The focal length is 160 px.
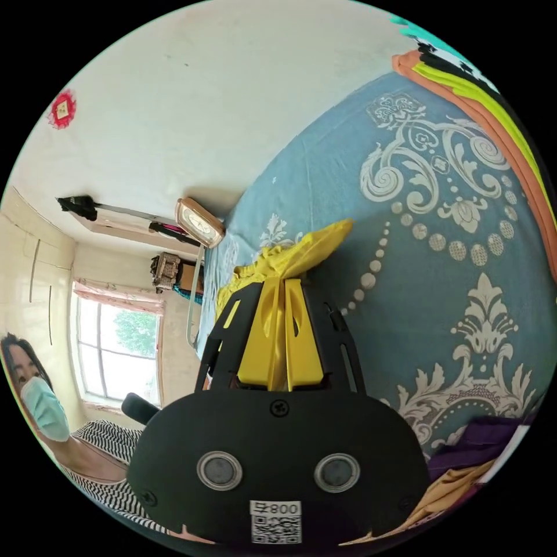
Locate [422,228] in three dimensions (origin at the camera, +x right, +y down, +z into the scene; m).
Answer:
(0.171, -0.067, 0.143)

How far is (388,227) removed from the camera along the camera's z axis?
0.18 metres

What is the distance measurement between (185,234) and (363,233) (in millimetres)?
1514

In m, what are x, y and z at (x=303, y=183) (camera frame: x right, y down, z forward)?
(0.057, -0.251, 0.355)

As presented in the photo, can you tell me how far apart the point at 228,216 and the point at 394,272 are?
3.343ft

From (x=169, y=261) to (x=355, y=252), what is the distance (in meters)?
2.73

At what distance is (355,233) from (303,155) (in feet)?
1.04

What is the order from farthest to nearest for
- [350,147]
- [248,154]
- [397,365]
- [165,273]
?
[165,273] → [248,154] → [350,147] → [397,365]

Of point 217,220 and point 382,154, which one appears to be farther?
point 217,220

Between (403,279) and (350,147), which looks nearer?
(403,279)

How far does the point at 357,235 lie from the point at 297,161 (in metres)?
0.33

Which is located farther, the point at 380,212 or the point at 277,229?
the point at 277,229

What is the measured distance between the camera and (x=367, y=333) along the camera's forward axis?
0.19 metres

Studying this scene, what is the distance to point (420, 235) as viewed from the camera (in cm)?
14.6

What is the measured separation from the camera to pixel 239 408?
0.145ft

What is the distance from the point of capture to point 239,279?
58.8 cm

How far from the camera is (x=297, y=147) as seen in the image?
15.83 inches

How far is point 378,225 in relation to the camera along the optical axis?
0.20 metres

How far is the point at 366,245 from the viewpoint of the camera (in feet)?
0.69

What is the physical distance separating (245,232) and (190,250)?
195.5 centimetres

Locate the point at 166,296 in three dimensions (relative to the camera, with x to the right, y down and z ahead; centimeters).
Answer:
(-231.6, 24.6, 283.2)

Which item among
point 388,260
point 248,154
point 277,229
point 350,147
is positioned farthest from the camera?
point 248,154

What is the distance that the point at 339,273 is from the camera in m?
0.24
